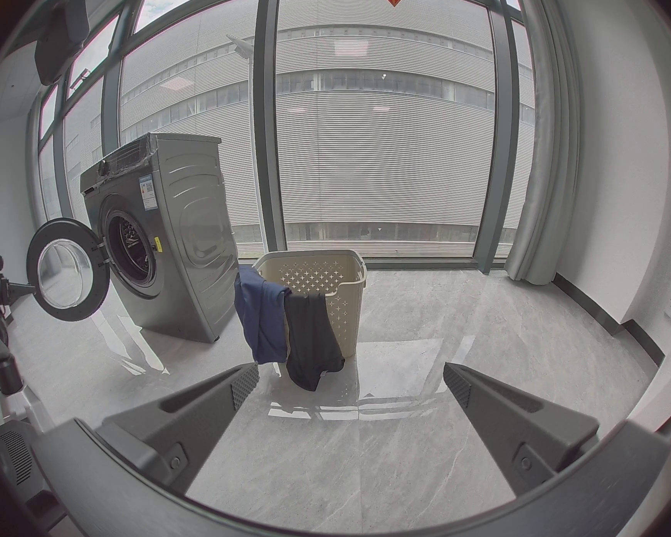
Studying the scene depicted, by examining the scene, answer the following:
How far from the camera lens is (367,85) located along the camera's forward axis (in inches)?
34.97

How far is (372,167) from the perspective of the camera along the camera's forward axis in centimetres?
113.2

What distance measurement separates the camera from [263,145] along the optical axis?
953 mm

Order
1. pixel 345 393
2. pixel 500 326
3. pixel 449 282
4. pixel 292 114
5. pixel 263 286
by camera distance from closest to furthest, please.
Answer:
pixel 263 286
pixel 345 393
pixel 500 326
pixel 292 114
pixel 449 282

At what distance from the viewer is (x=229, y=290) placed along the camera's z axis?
36.17 inches

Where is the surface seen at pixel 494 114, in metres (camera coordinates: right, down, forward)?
(1.045, -1.025, 0.868)

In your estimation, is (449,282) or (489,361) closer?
(489,361)

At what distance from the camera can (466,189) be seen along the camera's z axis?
1.147 m

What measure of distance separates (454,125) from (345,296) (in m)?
1.268

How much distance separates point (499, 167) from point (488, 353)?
3.724 ft

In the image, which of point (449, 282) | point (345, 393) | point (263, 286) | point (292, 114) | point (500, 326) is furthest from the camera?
point (449, 282)

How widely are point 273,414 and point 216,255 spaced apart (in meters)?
0.669

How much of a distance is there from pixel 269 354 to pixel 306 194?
3.216 ft

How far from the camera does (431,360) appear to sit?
694 millimetres

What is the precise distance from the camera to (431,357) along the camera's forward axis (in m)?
0.708

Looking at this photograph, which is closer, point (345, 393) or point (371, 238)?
point (345, 393)

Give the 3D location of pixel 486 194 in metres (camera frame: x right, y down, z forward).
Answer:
(1.065, -0.521, 1.135)

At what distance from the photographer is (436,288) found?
1142 millimetres

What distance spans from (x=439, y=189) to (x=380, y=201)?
16.39 inches

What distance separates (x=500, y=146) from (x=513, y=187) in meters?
0.289

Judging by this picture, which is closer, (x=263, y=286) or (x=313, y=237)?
(x=263, y=286)

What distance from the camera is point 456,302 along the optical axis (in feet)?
3.282

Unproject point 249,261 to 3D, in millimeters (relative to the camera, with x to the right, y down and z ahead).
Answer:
(-644, -50, 1439)
